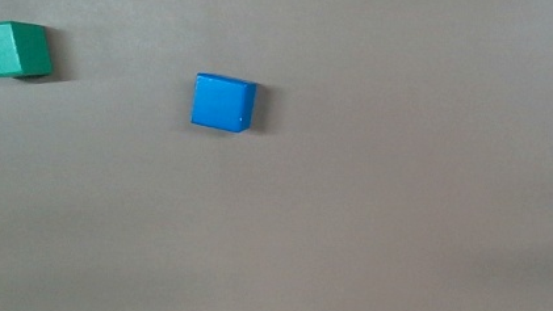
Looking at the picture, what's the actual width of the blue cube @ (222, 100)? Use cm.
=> 5.8
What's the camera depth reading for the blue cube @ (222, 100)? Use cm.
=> 49.3
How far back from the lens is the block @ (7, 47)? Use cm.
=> 48.5
